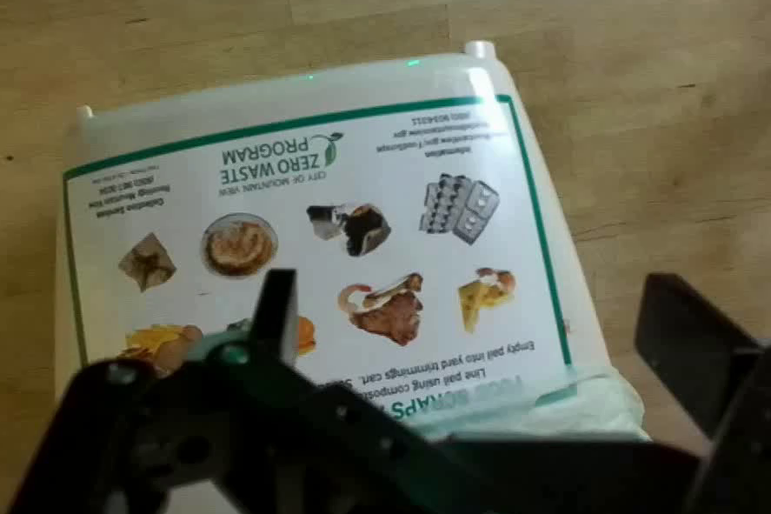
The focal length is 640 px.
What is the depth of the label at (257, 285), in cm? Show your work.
Physical size ≈ 19.2 cm
Opposite edges: (75, 319), (544, 233)
Size in pixels = √((544 − 75)² + (319 − 233)²) = 477 px
Distance from the camera = focal length × physical size ÷ size in pixels = 640 × 19.2 ÷ 477 = 25.8 cm
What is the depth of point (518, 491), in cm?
7.6
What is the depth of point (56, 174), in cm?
40.1
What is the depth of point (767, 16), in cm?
38.7
